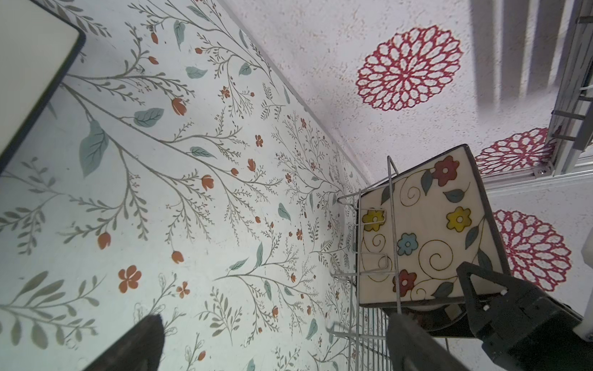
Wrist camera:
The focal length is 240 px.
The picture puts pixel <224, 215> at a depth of 251 mm.
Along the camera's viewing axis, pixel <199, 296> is 208 mm out.
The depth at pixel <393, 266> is 391 mm.
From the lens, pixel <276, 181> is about 341 mm away.
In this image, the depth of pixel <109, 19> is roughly 191 mm.
